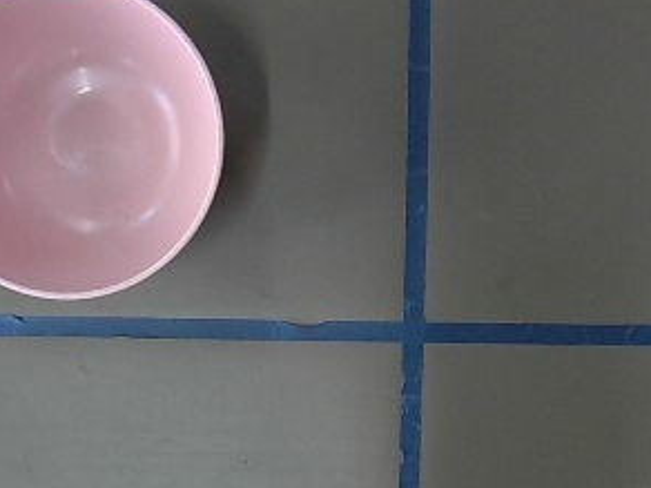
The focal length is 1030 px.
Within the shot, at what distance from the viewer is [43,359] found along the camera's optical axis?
19.23 inches

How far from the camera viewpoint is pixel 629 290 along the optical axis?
0.476 m

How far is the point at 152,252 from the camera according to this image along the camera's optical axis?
443 millimetres

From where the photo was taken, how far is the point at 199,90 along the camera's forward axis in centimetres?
44.2

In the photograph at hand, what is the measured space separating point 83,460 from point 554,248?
0.801ft

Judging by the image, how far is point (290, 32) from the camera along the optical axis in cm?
47.9

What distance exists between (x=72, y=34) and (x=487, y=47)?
0.604 feet

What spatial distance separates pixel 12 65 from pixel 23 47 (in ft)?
0.034

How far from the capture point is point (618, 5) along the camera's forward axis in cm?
47.3

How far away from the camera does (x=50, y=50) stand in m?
0.461

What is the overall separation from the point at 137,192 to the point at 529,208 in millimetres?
180

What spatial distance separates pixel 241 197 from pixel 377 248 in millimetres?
68

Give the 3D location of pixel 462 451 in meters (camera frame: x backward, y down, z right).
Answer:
(-0.481, 0.098, 0.065)

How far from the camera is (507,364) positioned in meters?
0.479

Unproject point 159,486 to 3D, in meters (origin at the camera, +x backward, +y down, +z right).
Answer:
(-0.488, 0.117, -0.080)

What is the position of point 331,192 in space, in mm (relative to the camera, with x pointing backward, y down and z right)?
(-480, -23, 2)

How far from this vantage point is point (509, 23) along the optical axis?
47.5 centimetres

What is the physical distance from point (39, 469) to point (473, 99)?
0.270m
